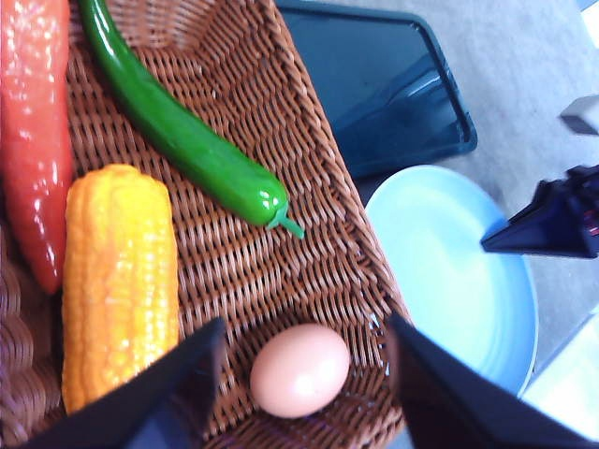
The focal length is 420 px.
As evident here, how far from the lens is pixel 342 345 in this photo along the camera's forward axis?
23.9 centimetres

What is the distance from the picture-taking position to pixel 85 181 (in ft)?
0.607

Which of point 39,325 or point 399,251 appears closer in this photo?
point 39,325

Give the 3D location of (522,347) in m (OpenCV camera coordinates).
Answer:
(0.188, 0.110, 0.381)

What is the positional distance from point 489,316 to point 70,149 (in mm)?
357

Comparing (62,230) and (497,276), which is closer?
(62,230)

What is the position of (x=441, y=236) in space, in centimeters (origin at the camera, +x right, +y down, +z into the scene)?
(11.8, 1.1, 38.8)

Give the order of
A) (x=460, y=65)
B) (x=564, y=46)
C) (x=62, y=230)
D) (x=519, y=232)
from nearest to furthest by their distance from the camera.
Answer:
(x=62, y=230) → (x=519, y=232) → (x=460, y=65) → (x=564, y=46)

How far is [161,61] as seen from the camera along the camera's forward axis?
27.4 centimetres

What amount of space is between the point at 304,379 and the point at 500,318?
256 mm

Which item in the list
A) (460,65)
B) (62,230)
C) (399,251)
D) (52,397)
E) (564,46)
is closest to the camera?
(52,397)

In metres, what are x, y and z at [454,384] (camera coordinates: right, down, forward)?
(0.028, 0.032, 0.085)

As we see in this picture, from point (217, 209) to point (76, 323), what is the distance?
10.7cm

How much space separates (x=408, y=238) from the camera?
1.190 feet

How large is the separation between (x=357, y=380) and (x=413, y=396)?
0.158m

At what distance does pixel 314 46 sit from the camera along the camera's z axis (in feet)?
1.214

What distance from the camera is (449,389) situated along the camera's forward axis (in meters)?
0.083

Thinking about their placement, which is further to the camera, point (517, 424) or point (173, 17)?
point (173, 17)

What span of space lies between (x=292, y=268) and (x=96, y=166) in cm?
12.5

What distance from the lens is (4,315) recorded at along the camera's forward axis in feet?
0.519

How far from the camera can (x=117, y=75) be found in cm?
22.6

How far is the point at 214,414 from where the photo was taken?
0.225 metres

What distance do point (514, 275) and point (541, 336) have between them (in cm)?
7.3
